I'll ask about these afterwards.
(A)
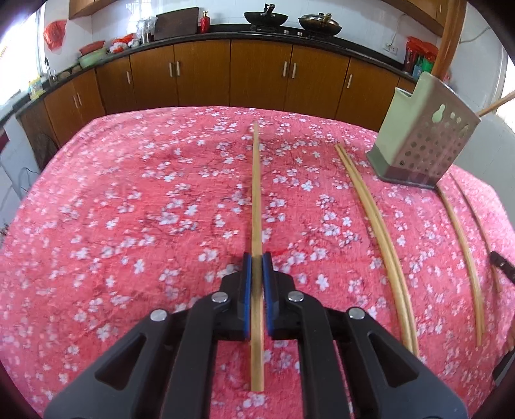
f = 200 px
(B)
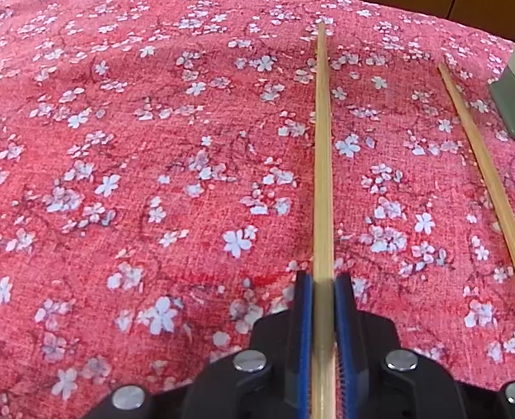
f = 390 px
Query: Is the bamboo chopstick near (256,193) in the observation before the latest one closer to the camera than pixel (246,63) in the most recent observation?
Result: Yes.
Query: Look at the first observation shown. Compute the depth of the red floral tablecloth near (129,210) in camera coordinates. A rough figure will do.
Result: Approx. 15 cm.
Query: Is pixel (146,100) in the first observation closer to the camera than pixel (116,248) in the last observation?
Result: No.
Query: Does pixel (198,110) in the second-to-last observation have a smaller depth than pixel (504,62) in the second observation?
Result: No.
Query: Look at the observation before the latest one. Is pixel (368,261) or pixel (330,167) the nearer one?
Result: Pixel (368,261).
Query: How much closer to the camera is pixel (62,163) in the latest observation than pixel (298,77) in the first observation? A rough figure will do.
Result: 88 cm.
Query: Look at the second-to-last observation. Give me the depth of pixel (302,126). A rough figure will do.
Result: Approx. 25 cm.
